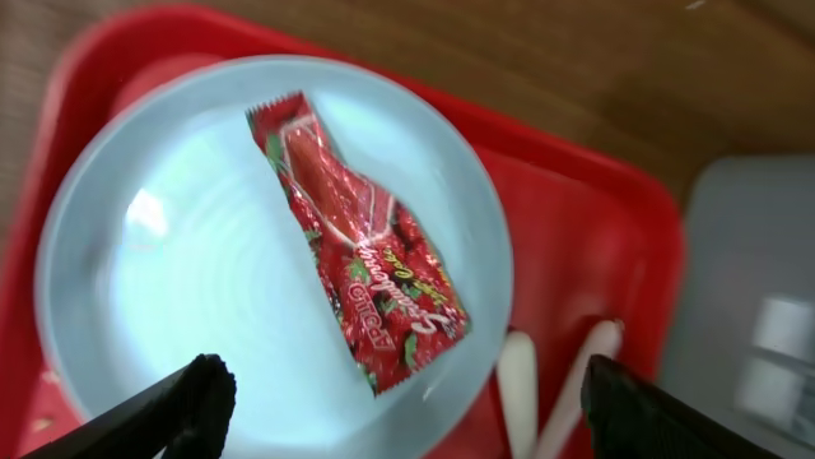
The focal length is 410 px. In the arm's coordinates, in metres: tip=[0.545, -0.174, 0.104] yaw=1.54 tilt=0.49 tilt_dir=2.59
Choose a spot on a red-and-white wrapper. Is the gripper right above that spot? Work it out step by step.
Red-and-white wrapper: at (363, 255)
Where the gripper would land: (352, 298)
Offset right in the image ~ 0.004 m
Offset up in the image ~ 0.019 m
Image right, in the arm's axes = (cos(yaw), sin(yaw)) = (cos(1.54), sin(1.54)) = (0.031, 1.000)
Image up, in the arm's axes = (-sin(yaw), cos(yaw)) = (-1.000, 0.031)
Move = offset right * image right + offset up * image up = 0.004 * (0.031, 1.000) + 0.019 * (-1.000, 0.031) = (-0.019, 0.005) m
Goal = tip + move = (0.545, -0.174) + (-0.019, 0.005) = (0.526, -0.169) m
Length of the move = sqrt((-0.019)**2 + 0.005**2) = 0.01965 m
Lined up (within 0.02 m)? 0.01965 < 0.02, so yes
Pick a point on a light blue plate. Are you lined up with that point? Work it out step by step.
Light blue plate: at (229, 281)
Where the gripper would land: (352, 298)
Offset right in the image ~ -0.053 m
Offset up in the image ~ 0.007 m
Image right, in the arm's axes = (cos(yaw), sin(yaw)) = (cos(1.54), sin(1.54)) = (0.031, 1.000)
Image up, in the arm's axes = (-sin(yaw), cos(yaw)) = (-1.000, 0.031)
Move = offset right * image right + offset up * image up = -0.053 * (0.031, 1.000) + 0.007 * (-1.000, 0.031) = (-0.009, -0.053) m
Goal = tip + move = (0.545, -0.174) + (-0.009, -0.053) = (0.536, -0.227) m
Length of the move = sqrt((-0.009)**2 + (-0.053)**2) = 0.054 m
Lined up (within 0.02 m)? 0.054 >= 0.02, so no
